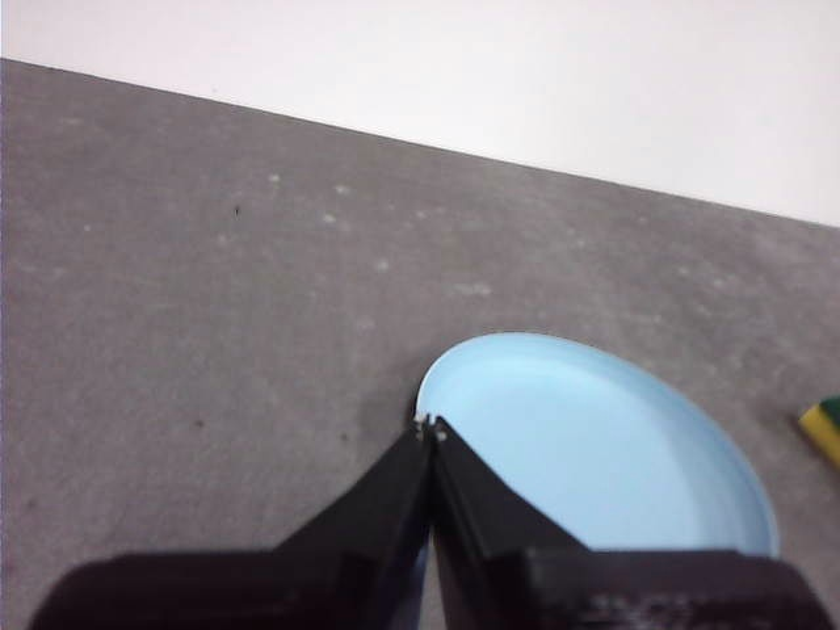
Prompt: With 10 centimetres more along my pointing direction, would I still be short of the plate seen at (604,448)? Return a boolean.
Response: true

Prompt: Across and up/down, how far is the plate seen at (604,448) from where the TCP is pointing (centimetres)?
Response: 10.6 centimetres right and 13.1 centimetres down should do it.

